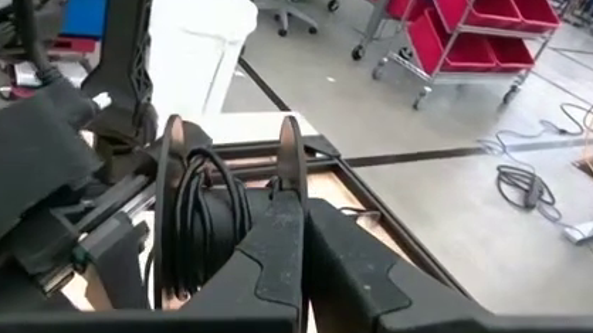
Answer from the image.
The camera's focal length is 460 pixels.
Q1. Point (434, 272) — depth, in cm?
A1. about 64.4 centimeters

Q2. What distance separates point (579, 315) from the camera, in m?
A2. about 2.014 meters

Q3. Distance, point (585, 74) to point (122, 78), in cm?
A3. about 559.2 centimeters

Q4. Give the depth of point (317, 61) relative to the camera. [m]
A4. about 3.352 meters

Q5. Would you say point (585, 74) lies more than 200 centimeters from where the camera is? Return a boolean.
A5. true

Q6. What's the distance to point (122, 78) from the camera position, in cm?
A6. about 47.3 centimeters

